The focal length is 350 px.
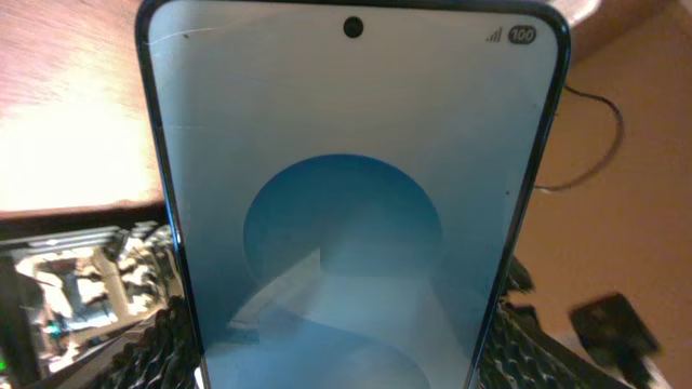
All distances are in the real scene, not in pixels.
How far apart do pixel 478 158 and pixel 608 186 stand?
832 millimetres

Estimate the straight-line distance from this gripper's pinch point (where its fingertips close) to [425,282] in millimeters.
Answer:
28

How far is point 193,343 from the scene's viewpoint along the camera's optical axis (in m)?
0.09

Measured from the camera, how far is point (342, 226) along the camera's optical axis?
2.97 inches

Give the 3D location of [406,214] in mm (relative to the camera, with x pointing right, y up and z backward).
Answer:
(12, -4, -74)

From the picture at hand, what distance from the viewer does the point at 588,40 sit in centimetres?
61.1

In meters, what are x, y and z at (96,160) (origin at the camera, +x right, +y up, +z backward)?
(-0.220, 0.031, -0.306)

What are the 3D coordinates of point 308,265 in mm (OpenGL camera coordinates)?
(-9, -16, -79)

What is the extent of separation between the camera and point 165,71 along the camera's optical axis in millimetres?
64

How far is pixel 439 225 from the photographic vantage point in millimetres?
75

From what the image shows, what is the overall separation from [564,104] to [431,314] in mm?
859

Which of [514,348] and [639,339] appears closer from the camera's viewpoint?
[514,348]

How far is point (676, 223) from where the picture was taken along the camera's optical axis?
665mm

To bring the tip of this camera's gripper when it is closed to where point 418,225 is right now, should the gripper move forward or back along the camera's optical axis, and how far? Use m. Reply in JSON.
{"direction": "back", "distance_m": 0.020}

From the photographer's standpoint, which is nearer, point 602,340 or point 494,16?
point 494,16

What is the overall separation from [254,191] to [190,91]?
0.02 m

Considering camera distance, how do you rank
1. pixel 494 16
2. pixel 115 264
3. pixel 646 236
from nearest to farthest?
pixel 494 16, pixel 115 264, pixel 646 236

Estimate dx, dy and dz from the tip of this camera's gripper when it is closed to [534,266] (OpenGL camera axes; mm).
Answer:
(423, -126, -689)

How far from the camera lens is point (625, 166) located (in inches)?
27.89

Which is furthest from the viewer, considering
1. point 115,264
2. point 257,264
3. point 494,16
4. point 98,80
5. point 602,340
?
point 115,264

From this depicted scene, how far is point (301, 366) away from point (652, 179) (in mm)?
859

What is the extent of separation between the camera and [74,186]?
0.33 meters

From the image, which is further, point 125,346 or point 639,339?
point 639,339

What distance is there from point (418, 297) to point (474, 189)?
2.9 centimetres

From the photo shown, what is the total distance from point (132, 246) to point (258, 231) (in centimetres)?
46.7

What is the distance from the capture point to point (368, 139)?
0.07 meters

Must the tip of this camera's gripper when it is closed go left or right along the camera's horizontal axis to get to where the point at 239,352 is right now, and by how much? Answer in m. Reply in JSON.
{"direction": "left", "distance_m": 0.027}
